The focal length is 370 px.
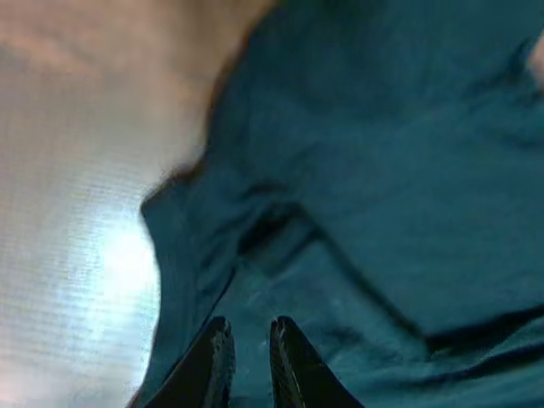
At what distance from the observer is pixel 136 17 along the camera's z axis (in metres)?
0.18

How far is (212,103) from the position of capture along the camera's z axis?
19.8 cm

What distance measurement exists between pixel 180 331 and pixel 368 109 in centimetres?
17.6

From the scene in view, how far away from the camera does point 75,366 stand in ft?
0.71

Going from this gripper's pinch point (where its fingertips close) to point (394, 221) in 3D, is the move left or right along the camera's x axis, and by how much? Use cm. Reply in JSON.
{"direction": "right", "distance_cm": 8.4}

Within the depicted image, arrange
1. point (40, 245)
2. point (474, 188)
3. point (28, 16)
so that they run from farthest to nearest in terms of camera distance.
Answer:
point (474, 188), point (40, 245), point (28, 16)

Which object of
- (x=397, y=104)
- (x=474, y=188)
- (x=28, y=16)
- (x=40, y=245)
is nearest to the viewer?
(x=28, y=16)

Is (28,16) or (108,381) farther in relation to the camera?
(108,381)

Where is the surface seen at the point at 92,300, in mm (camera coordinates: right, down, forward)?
(-106, 57, 210)

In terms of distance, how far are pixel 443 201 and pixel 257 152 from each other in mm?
126

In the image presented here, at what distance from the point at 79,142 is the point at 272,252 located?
0.12 meters

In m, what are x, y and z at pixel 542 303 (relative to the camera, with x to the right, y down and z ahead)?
(0.199, 0.073, 0.280)

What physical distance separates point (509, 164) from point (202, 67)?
8.01 inches

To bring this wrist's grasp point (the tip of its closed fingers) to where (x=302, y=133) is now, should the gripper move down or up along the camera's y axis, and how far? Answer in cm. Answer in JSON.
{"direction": "up", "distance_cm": 7.4}

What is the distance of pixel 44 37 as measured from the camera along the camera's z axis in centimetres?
17.3

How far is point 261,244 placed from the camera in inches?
8.77

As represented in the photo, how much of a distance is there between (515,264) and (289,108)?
19.7 centimetres

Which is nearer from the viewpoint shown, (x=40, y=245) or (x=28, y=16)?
(x=28, y=16)

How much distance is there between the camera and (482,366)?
28.1cm

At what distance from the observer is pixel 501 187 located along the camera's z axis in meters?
0.25

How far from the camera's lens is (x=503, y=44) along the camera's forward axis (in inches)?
8.86

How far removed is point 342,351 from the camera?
0.835ft

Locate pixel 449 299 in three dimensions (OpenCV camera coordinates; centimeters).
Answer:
(12.3, 6.7, 26.3)

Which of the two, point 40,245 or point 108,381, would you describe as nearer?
point 40,245

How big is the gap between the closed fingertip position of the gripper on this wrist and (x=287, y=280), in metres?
0.14

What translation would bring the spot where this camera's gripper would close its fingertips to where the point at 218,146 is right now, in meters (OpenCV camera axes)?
(-0.024, -0.066, 0.109)

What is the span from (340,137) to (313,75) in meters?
0.04
